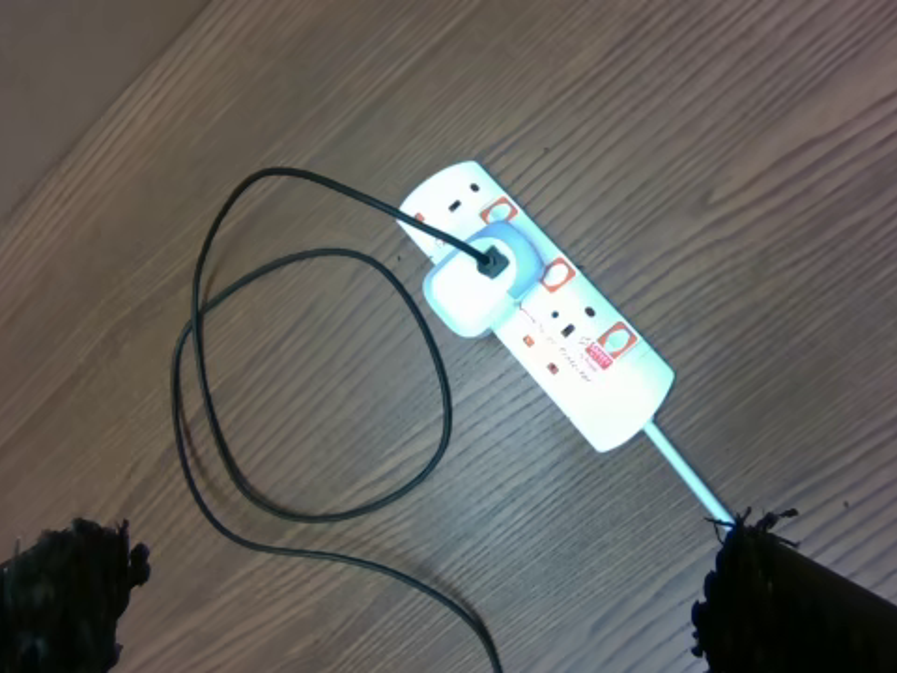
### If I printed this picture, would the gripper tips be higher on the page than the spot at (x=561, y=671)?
Yes.

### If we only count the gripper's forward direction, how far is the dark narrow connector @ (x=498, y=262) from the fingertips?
The approach-axis offset between the TCP and the dark narrow connector @ (x=498, y=262) is 25.5 cm.

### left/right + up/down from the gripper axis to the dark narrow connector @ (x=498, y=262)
The sideways and vertical offset from the gripper's axis to the dark narrow connector @ (x=498, y=262) is 3.9 cm right and 3.4 cm down.

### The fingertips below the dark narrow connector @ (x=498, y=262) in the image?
Yes.

